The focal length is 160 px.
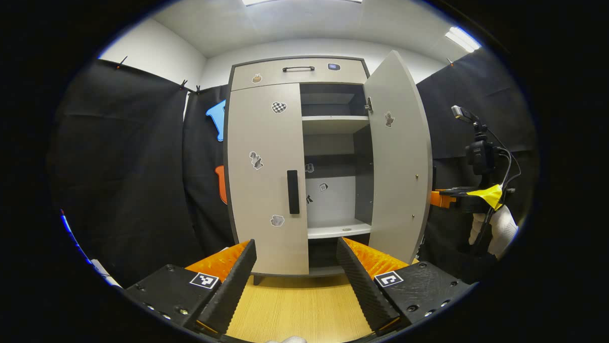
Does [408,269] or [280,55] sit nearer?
[408,269]

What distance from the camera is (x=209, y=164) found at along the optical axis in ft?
2.953

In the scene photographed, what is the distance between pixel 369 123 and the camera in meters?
0.516

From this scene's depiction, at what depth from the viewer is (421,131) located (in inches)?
9.47

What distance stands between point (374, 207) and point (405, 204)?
7.50 inches

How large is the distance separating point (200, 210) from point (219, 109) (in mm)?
790

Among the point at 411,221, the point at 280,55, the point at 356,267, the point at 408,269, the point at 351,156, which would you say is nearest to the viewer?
the point at 408,269

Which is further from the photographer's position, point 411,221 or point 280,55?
point 280,55

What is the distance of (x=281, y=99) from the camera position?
1.533 ft

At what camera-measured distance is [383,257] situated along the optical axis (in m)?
0.096

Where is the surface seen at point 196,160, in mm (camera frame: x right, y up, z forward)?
(-699, 79, 871)

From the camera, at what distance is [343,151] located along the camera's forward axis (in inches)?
29.83

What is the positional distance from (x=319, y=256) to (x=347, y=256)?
1.894ft

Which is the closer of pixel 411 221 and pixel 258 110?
pixel 411 221

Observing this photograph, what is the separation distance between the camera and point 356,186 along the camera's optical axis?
74.8 cm

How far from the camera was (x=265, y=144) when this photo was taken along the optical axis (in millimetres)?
468

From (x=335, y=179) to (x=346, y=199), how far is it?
12.9 centimetres

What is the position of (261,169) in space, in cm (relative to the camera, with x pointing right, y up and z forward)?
(-12.9, 0.5, 47.1)

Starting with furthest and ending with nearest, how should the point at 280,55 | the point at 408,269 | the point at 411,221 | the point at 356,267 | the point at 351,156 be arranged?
1. the point at 280,55
2. the point at 351,156
3. the point at 411,221
4. the point at 356,267
5. the point at 408,269

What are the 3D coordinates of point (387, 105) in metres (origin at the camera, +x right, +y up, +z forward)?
(0.216, 0.193, 0.347)

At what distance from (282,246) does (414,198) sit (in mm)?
430

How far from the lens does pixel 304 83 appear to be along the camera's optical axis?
47.4 centimetres

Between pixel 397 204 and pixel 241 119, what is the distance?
1.739 feet
